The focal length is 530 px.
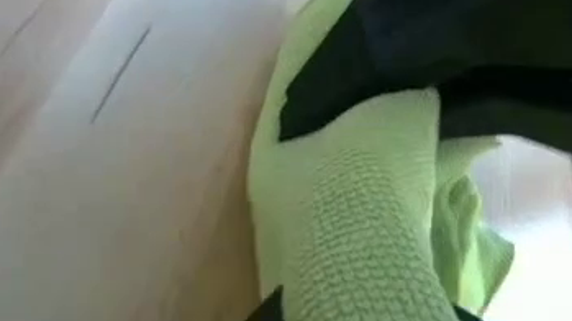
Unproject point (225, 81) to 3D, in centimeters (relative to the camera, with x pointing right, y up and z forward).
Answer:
(-1.8, 2.3, 16.1)

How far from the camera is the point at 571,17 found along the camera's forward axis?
0.359 ft

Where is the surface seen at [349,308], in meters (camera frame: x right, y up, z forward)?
(0.009, -0.022, 0.076)

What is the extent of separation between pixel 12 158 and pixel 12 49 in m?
0.03

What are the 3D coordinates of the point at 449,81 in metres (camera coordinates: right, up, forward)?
(0.041, 0.020, 0.134)

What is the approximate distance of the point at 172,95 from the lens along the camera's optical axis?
5.83 inches

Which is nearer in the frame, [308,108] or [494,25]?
[494,25]

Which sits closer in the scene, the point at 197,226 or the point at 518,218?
the point at 197,226

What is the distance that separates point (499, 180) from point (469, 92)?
110 mm

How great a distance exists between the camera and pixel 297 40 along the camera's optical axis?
0.544ft

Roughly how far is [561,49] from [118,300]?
112mm

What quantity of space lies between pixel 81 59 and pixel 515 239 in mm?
181

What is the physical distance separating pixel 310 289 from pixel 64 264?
0.06m

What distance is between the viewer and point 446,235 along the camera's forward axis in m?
0.15

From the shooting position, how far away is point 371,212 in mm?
93

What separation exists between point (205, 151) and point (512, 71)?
81 millimetres

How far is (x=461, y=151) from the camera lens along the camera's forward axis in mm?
152

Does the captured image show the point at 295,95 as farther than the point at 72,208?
Yes

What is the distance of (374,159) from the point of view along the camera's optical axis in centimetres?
10.6

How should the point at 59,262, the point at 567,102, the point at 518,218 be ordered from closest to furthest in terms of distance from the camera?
the point at 59,262 < the point at 567,102 < the point at 518,218

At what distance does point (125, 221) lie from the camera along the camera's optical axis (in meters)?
0.12

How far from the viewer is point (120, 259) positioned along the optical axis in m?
0.12

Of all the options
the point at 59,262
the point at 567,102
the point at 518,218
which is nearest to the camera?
the point at 59,262
